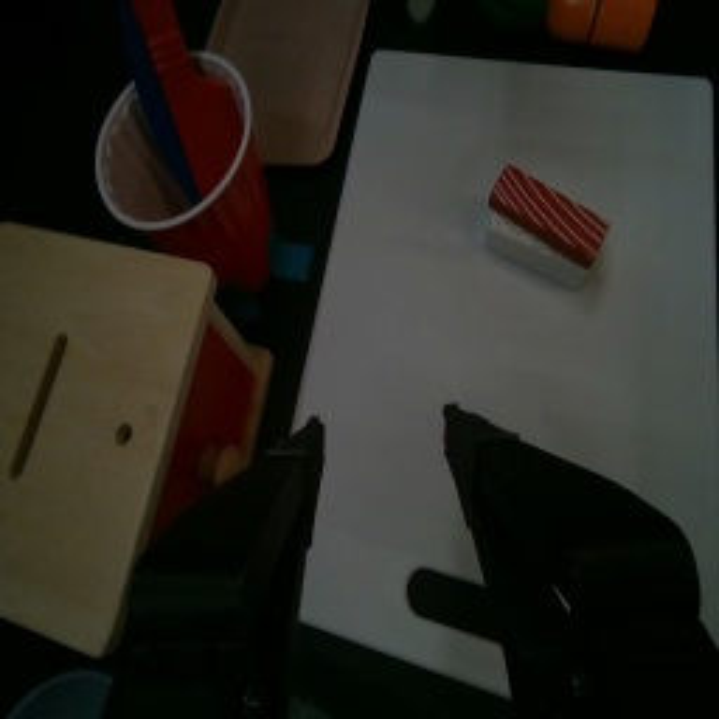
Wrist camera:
Checking: how far is the white board seen at x=425, y=310 from my camera right now?
Roughly 0.318 meters from the viewpoint.
I want to know how far the rice seen at x=537, y=254 is from the camera.
It's 0.307 meters away.
depth of the salmon seen at x=551, y=206
The depth is 0.296 meters.
Note to self: check how much farther the spot at x=686, y=150 is from the camera than the spot at x=692, y=464.
0.057 meters farther.
If you measured from the camera, would the spot at x=574, y=383 or the spot at x=414, y=102 be closer?
The spot at x=574, y=383 is closest.
Depth-wise, which is further back, the spot at x=700, y=335 or the spot at x=12, y=346?
The more distant is the spot at x=700, y=335.
